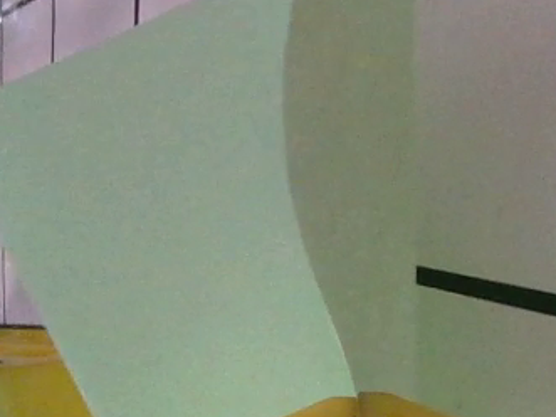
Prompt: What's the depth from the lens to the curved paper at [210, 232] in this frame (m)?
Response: 0.12

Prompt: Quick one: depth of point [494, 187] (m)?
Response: 0.12

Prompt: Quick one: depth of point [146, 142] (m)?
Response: 0.12

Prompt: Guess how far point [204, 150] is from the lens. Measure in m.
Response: 0.12

